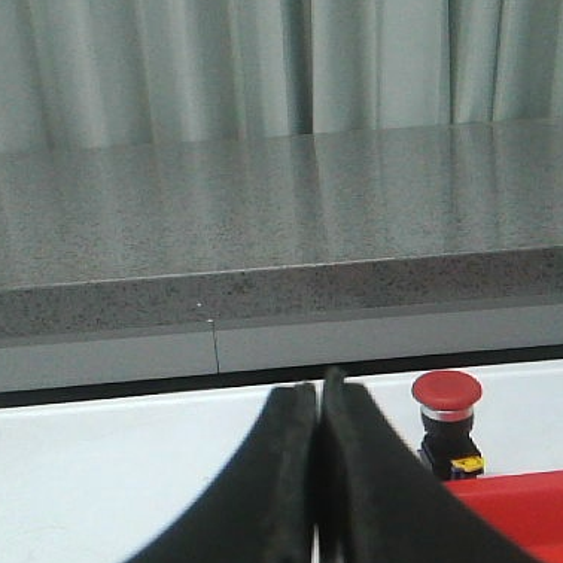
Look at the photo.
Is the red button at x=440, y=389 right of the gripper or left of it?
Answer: right
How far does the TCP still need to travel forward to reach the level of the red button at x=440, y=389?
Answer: about 26.0 centimeters
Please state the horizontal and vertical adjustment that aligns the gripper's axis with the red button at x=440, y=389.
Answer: right by 7.3 centimeters, down by 13.5 centimeters
